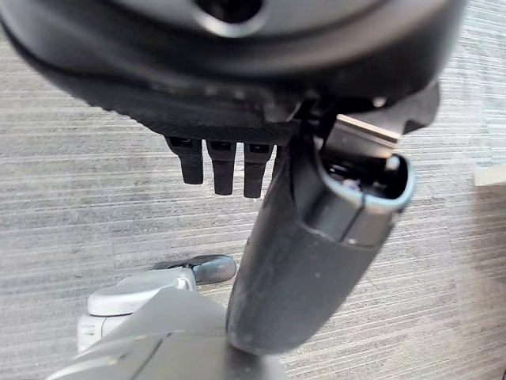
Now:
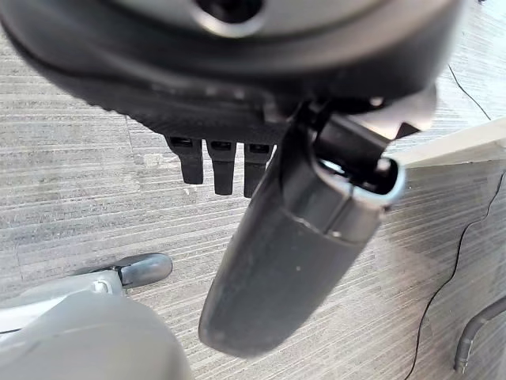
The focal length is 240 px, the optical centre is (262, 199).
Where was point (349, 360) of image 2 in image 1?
out of view
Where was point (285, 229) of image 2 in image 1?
on the gripper
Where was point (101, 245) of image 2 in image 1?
[178, 242]
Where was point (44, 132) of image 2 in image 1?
[140, 140]
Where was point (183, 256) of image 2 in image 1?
hidden
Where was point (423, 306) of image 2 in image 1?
out of view
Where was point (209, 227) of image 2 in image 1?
hidden
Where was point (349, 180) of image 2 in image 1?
on the gripper
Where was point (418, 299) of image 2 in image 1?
[505, 342]
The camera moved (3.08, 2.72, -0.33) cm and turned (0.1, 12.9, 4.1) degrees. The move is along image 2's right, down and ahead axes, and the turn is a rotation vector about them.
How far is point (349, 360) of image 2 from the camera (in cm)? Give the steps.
Same point in image 1: out of view, so can't triangulate
Depth by eye ≈ 75.2 cm
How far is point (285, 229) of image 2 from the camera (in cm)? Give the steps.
Same point in image 1: it moves with the camera, so can't triangulate
Depth by eye ≈ 6.1 cm
